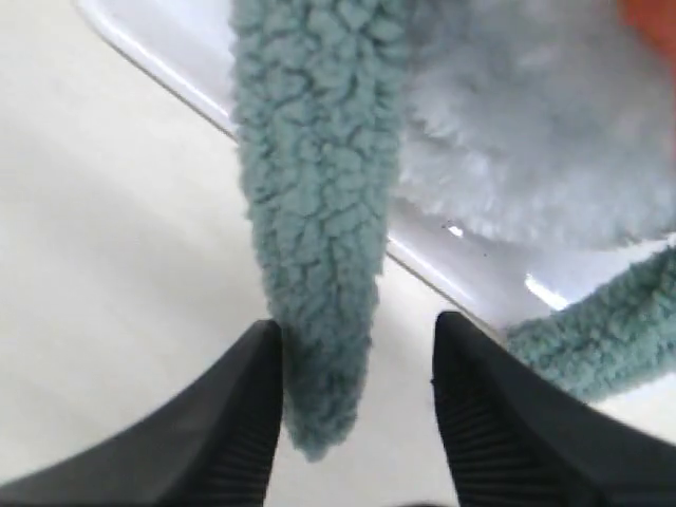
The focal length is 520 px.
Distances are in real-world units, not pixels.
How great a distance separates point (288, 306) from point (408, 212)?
9.1cm

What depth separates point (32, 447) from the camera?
0.186 metres

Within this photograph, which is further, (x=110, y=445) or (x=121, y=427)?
(x=121, y=427)

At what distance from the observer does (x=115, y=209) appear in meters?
0.186

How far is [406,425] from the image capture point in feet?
0.646

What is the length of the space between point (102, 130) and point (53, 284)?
5.7cm

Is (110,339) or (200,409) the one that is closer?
(200,409)

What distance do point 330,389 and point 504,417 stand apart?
0.184 feet

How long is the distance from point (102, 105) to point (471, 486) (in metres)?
0.166

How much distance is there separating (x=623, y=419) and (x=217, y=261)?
0.169m

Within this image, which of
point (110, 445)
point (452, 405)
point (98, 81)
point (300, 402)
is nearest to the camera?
point (110, 445)

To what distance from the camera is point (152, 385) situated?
0.620ft

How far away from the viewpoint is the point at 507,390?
81mm

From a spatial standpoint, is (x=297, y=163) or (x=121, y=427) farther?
(x=121, y=427)

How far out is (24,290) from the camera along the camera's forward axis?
0.603 ft

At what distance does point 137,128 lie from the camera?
0.185 m

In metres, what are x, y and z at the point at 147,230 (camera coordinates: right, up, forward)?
(-0.068, 0.000, 0.187)

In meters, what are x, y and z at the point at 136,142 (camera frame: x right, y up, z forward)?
(-0.071, 0.032, 0.185)

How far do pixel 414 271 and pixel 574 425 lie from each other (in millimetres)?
126

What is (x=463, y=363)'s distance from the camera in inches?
3.70

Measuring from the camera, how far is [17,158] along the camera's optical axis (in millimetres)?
182

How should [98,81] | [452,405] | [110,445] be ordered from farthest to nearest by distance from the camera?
1. [98,81]
2. [452,405]
3. [110,445]

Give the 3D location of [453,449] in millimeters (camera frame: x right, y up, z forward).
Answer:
(23, -43, 104)
